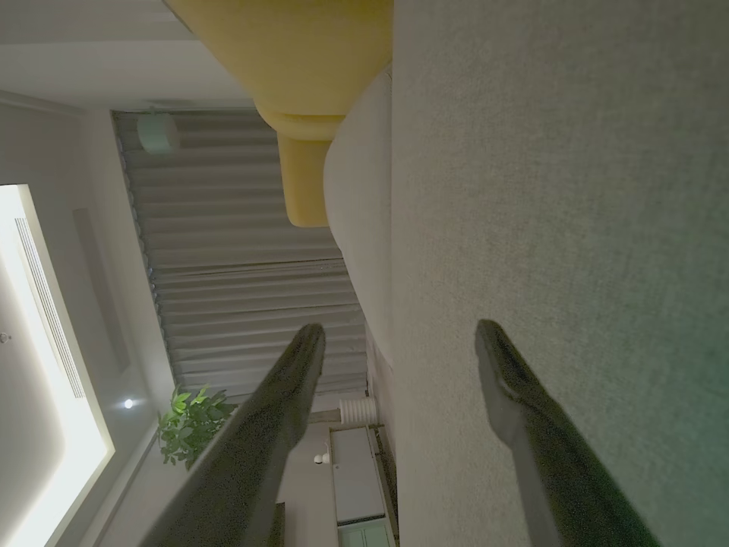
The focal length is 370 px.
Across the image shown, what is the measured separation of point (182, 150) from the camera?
354.5 cm

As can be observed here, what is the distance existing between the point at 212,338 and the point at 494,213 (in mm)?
4201

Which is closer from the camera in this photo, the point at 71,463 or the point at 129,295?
the point at 71,463

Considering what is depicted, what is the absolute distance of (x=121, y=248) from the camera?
356.0 cm

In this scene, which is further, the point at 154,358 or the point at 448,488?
the point at 154,358

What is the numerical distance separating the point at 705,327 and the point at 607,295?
0.028 m

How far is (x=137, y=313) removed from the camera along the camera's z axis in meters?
3.710

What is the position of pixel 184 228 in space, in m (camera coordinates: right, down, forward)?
(-1.682, -0.418, 3.688)

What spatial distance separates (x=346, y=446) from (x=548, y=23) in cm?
320.1

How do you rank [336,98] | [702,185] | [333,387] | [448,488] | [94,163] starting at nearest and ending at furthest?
[702,185] < [448,488] < [336,98] < [94,163] < [333,387]

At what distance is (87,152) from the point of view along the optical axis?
3344 millimetres

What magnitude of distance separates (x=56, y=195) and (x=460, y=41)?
3683mm

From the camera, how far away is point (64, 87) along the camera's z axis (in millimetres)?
2376

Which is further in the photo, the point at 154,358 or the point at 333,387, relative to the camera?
the point at 333,387

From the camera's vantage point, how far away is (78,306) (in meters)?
3.060

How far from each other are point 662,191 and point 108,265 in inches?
164.32

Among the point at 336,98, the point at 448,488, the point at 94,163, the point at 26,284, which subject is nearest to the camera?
the point at 448,488

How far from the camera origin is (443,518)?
24.6 cm

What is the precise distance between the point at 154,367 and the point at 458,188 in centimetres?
437.8

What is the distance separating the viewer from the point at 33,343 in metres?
2.554

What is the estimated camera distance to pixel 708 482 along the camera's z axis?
0.077 m

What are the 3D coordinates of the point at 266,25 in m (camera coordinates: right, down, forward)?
(-0.141, -0.357, 0.572)

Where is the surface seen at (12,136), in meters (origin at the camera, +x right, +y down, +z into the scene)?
(-2.315, -0.902, 2.607)
